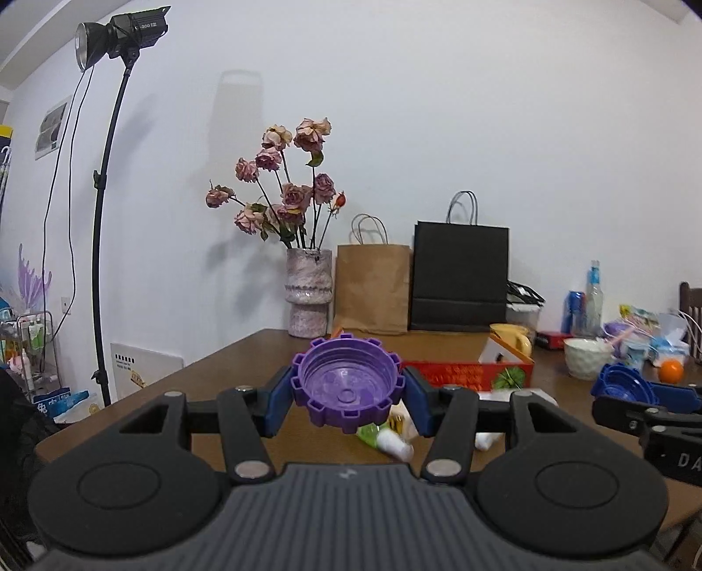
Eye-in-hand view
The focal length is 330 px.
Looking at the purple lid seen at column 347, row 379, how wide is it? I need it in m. The width across the purple lid seen at column 347, row 379 works out to 0.047 metres.
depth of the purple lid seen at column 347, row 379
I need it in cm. The camera sees the purple lid seen at column 347, row 379 at a depth of 15.0 centimetres.
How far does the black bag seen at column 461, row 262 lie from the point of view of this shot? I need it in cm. The black bag seen at column 461, row 262 sits 80.5 centimetres from the camera.
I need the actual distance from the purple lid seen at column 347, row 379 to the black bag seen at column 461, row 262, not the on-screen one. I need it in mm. The purple lid seen at column 347, row 379 and the black bag seen at column 461, row 262 are 725 millimetres apart.
